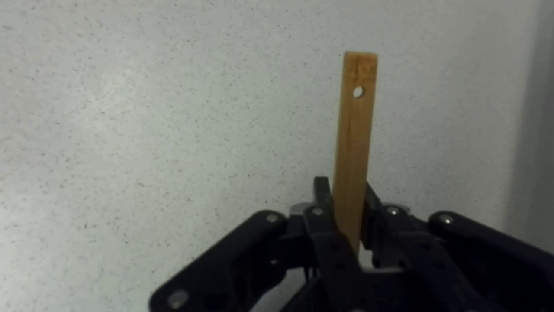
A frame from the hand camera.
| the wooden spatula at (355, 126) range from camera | 13.0 centimeters |
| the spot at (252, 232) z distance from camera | 11.2 centimeters |
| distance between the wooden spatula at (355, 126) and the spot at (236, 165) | 18.1 centimeters |
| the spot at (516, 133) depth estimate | 45.8 centimeters |
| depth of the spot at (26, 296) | 22.2 centimeters |
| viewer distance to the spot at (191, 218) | 27.1 centimeters |
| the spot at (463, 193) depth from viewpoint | 39.5 centimeters |
